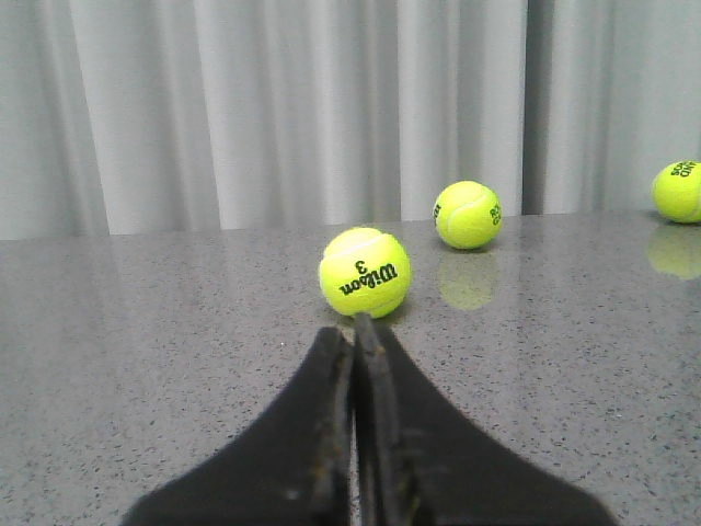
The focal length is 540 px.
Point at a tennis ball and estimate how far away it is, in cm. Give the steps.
Pixel: (364, 267)
Edge pixels: (319, 272), (411, 272)
Size in the image = 411 - 319 = 92 px
Real size ≈ 6.7 cm
Distance = focal length * real size / size in the image = 540 * 6.7 / 92 = 39.3 cm
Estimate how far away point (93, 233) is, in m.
0.705
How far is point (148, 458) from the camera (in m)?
0.267
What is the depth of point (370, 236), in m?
0.389
